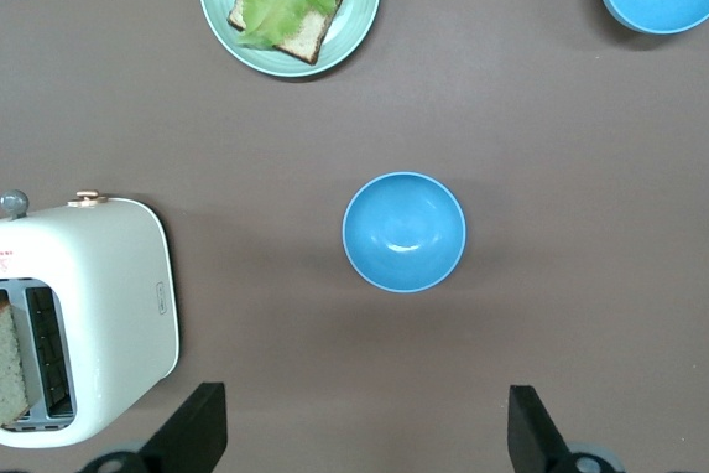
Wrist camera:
The real width of the blue bowl near (402,233) is roughly 5 in.
Measured from the camera, the white toaster is 17 in away.
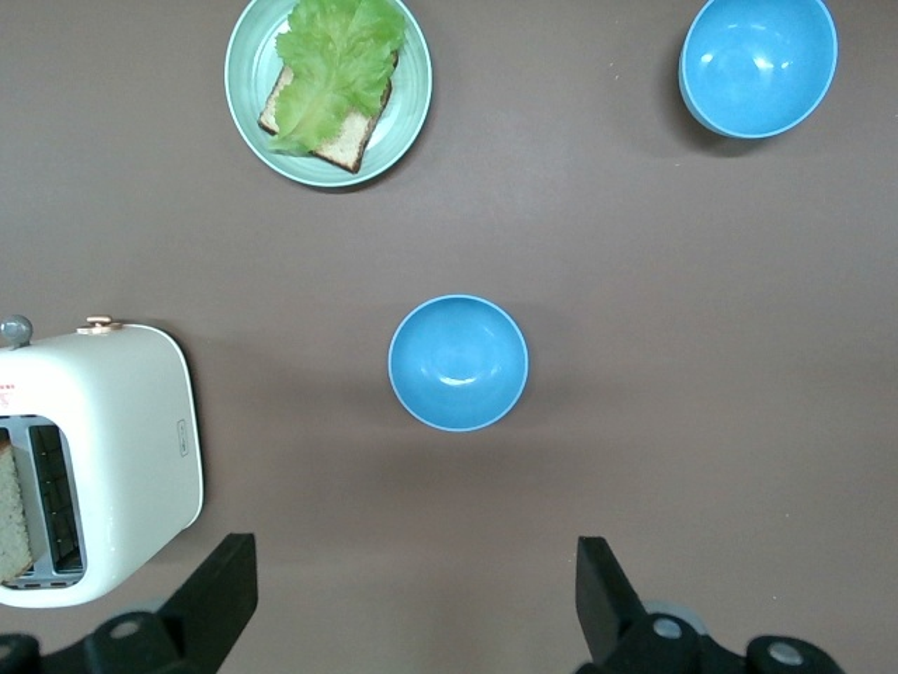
Measured from the camera, the white toaster is 17 in away.
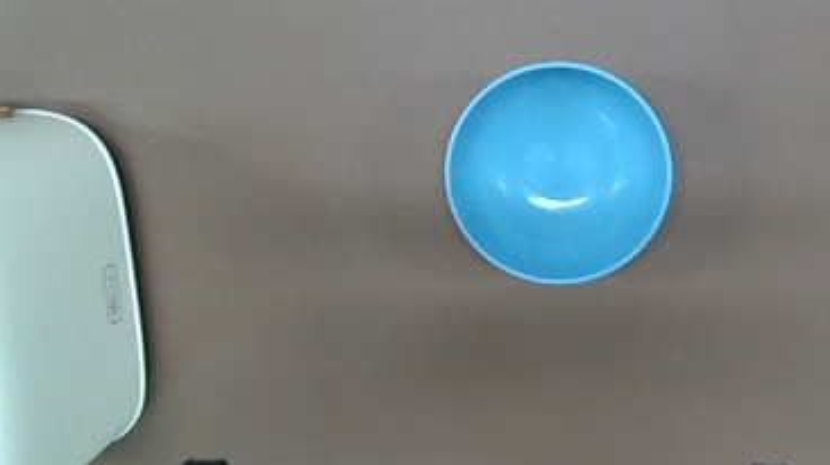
Measured from the camera, the blue bowl near (559,159) is 22 in away.
